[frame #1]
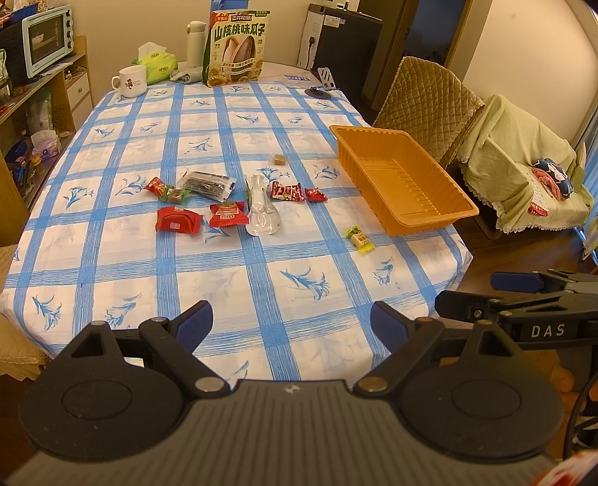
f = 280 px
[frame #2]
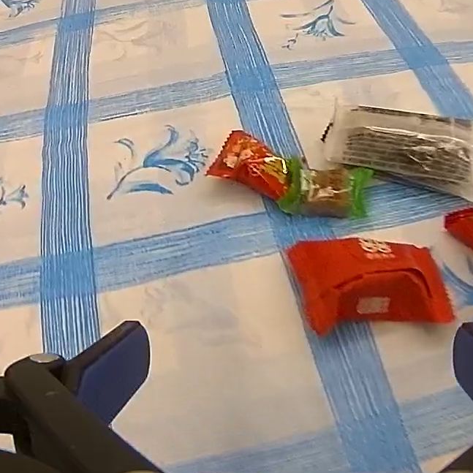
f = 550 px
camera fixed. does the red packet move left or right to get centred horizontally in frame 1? right
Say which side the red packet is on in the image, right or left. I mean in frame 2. right
